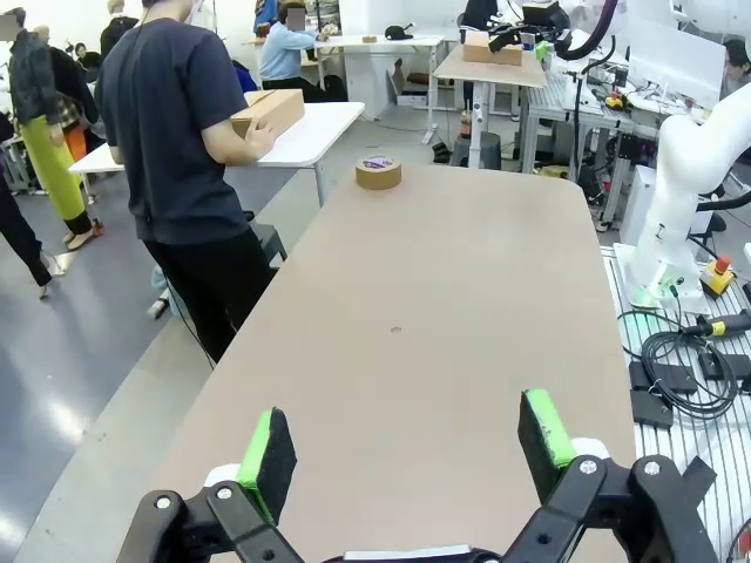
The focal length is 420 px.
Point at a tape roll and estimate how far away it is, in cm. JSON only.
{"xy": [378, 171], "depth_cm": 93.8}
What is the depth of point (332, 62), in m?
3.747
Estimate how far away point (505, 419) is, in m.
0.503
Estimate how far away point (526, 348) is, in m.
0.587
